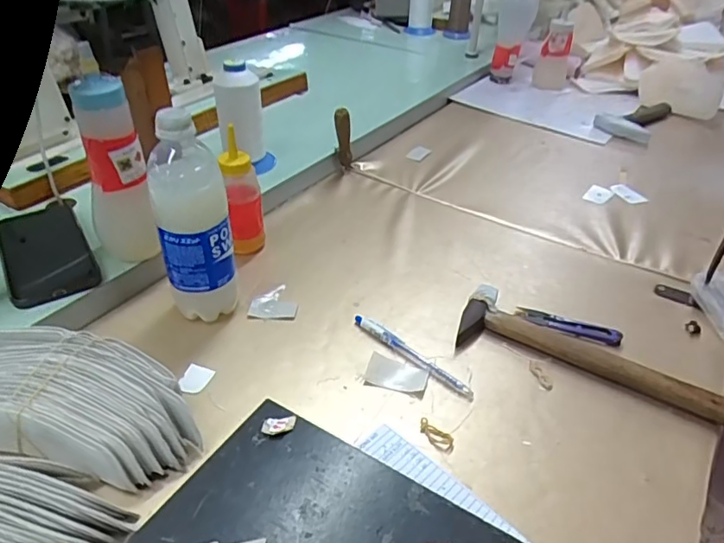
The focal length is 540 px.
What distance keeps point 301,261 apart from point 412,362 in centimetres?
19.2

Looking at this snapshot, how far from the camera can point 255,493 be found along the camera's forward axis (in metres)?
0.372

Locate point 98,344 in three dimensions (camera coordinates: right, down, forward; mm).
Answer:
(-208, 58, 430)

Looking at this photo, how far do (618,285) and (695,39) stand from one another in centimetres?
82.5

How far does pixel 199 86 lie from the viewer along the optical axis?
0.907 metres

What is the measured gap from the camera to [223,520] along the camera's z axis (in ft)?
1.167

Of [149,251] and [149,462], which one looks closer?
[149,462]

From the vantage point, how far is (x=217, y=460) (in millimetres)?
391

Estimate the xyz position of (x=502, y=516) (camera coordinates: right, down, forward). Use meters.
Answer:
(0.100, 0.175, 0.389)

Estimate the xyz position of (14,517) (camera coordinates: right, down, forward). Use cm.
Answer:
(-21.4, 15.1, 33.4)

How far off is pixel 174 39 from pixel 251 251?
47.2 cm

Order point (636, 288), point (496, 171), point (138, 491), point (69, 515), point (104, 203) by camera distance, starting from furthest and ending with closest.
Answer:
point (496, 171) > point (636, 288) > point (104, 203) > point (138, 491) > point (69, 515)

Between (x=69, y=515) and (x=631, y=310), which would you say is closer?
(x=69, y=515)

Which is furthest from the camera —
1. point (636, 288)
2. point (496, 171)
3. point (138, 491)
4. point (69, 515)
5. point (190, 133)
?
point (496, 171)

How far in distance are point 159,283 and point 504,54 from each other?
836mm

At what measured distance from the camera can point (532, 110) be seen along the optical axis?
0.987 m

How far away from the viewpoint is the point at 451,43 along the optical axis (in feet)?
4.070

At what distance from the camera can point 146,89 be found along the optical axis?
517 millimetres

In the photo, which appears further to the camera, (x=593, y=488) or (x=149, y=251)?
(x=149, y=251)

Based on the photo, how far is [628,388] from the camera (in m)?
0.481

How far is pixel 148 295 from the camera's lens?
21.83 inches

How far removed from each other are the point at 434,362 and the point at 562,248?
0.873ft

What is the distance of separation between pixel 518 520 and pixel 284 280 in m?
0.332
